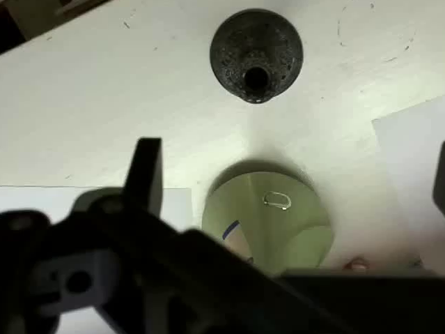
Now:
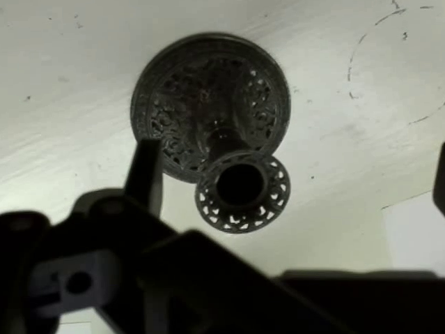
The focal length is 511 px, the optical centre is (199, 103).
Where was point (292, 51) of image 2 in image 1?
[301, 18]
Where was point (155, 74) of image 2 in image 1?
[222, 33]
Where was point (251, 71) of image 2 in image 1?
[276, 29]
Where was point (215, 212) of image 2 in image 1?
[244, 92]
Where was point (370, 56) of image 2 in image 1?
[351, 19]
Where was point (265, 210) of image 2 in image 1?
[269, 91]
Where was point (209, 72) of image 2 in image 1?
[252, 30]
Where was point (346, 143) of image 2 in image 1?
[342, 75]
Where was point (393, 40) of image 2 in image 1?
[364, 8]
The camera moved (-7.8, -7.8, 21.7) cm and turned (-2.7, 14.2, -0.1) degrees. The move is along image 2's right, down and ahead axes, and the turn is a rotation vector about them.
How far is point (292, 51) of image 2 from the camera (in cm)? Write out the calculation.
Match in image 1: (301, 18)
Lens distortion: small
With the camera's turn undone = (301, 18) rotated by (2.7, -14.2, 0.1) degrees = (173, -5)
Disparity in x = 173 - 292 = -119 px
Pixels from centre = 173 - 199 = -26 px
Depth = (focal length * move right - pixels from centre * move ahead) / disparity = (511 * (-7.8) - (-26) * 21.7) / (-119) = (-3985.8 - (-564.2)) / (-119) = -3421.6 / (-119) = 28.8 cm
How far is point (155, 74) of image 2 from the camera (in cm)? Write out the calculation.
Match in image 1: (222, 33)
Lens distortion: small
With the camera's turn undone = (222, 33) rotated by (2.7, -14.2, 0.1) degrees = (94, 6)
Disparity in y = 6 - 74 = -68 px
Pixels from centre = 6 - 103 = -97 px
Depth = (focal length * move down - pixels from centre * move ahead) / disparity = (511 * (-7.8) - (-97) * 21.7) / (-68) = (-3985.8 - (-2104.9)) / (-68) = -1880.9 / (-68) = 27.7 cm
